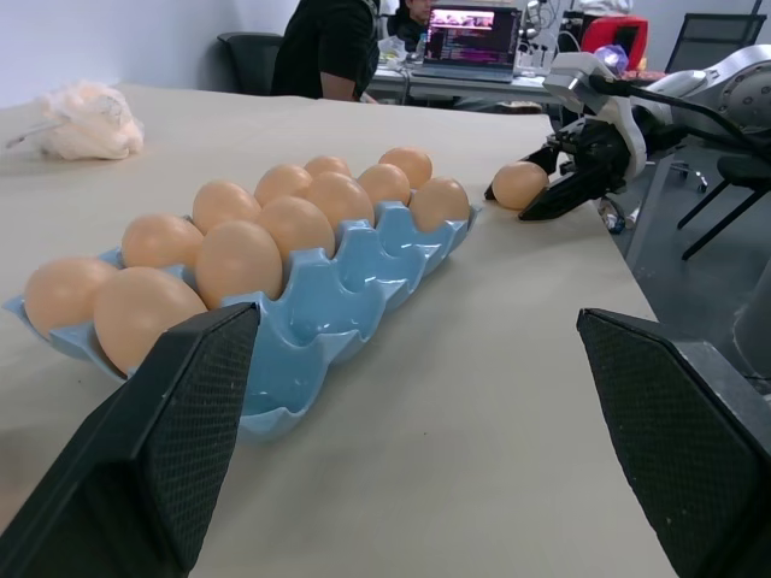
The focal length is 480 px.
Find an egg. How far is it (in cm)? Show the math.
Position in the image: (519, 184)
Endpoints: (498, 202), (535, 165)
Apparent size = sqrt((535 - 498)^2 + (202 - 165)^2) = 52 px
Real size ≈ 4.2 cm
Distance from the camera = focal length * real size / apparent size = 480 * 4.2 / 52 = 38.8 cm
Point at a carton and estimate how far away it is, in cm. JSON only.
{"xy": [316, 316], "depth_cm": 21.3}
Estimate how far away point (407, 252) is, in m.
0.260
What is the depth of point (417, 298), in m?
0.270
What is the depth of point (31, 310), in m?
0.183
